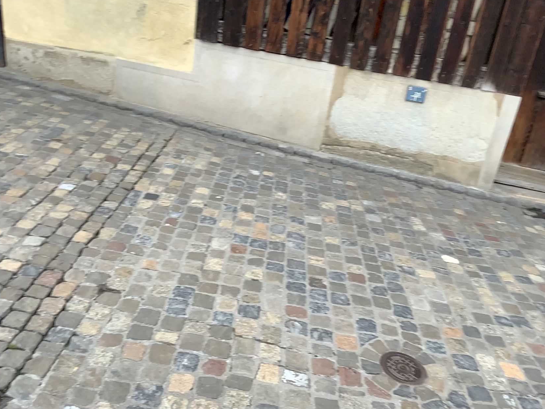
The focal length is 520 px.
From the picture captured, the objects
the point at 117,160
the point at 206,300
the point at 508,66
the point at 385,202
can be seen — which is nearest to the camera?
the point at 206,300

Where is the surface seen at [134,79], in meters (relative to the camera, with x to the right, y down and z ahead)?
(-1.18, -1.07, 4.50)

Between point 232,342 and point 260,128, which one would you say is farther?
point 260,128

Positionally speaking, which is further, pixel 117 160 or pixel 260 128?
pixel 260 128

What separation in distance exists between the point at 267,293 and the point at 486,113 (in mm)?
2766

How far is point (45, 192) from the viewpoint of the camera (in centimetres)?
291

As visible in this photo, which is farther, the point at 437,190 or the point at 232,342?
the point at 437,190

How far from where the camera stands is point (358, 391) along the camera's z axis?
1923mm

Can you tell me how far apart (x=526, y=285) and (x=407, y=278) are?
727mm

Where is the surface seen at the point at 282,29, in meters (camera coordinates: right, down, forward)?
(0.08, -1.38, 4.16)

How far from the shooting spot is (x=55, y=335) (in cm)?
192

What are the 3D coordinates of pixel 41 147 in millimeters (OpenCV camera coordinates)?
(-1511, -368, 3442)

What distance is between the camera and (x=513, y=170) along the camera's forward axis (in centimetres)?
470

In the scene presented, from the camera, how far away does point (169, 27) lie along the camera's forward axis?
14.0 feet

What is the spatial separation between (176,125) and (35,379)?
9.86 ft

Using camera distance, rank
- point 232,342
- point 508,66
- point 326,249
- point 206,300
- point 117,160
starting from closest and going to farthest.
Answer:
point 232,342 → point 206,300 → point 326,249 → point 117,160 → point 508,66

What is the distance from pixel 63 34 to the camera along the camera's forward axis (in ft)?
14.5

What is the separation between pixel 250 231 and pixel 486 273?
4.56ft

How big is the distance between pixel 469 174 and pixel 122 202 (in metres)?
2.92

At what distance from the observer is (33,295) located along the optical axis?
2.10 m

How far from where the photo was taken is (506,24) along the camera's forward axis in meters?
3.93

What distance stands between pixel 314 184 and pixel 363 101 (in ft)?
3.00

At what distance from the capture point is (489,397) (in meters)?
2.00
